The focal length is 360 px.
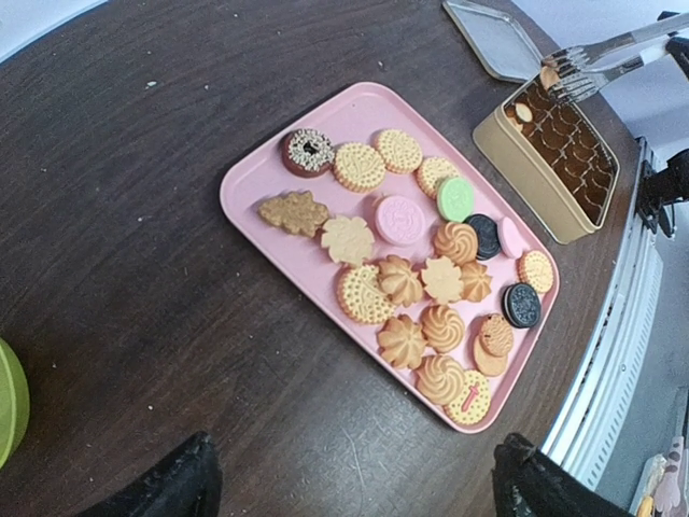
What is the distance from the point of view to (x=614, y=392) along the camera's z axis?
1.205ft

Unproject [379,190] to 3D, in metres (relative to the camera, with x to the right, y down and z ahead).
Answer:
(0.023, -0.071, 0.319)

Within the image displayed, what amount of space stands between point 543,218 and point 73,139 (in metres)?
0.49

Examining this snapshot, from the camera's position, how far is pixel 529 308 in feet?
1.08

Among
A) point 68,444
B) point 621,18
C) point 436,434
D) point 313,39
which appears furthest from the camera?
point 621,18

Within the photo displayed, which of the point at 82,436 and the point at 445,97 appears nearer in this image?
the point at 82,436

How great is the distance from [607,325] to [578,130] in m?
0.26

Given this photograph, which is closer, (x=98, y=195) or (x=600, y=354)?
(x=98, y=195)

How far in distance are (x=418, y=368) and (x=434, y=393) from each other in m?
0.02

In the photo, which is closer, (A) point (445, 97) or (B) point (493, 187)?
(B) point (493, 187)

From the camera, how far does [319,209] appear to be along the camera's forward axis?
0.930ft

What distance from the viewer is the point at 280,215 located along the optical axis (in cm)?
27.0

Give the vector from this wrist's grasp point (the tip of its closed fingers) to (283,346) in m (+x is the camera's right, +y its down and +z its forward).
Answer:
(-0.053, 0.003, 0.166)

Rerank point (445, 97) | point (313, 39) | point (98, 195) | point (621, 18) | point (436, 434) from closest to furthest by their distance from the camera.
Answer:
point (98, 195) → point (436, 434) → point (313, 39) → point (445, 97) → point (621, 18)

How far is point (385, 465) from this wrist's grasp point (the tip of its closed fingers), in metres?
0.20

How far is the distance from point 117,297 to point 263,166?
0.511 feet

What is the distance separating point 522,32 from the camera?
1.746 feet

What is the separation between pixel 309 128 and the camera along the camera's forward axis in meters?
0.30

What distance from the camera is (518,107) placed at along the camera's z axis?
374 millimetres

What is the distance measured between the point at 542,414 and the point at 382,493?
18.8 centimetres

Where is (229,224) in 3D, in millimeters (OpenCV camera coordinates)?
(-96, -35, 270)

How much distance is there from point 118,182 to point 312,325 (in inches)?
7.73

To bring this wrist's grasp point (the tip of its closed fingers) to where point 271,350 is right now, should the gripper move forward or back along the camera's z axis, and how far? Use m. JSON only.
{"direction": "forward", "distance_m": 0.163}

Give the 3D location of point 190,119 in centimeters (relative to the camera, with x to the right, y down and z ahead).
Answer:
(-14.5, -13.3, 28.1)

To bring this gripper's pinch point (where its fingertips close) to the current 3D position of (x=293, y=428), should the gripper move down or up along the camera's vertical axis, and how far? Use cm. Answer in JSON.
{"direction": "down", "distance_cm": 6.2}

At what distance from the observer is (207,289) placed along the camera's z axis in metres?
0.25

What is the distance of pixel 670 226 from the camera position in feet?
1.79
